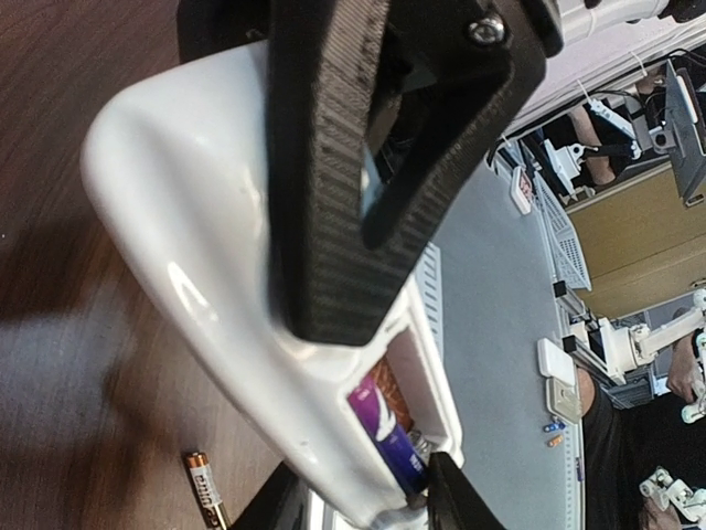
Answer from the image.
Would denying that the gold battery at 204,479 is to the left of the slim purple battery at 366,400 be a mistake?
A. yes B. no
A.
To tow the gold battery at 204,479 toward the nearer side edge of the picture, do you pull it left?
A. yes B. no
A.
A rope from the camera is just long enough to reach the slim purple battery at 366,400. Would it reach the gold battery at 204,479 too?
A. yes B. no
B.
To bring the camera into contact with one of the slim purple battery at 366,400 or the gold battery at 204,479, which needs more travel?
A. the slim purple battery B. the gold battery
B.
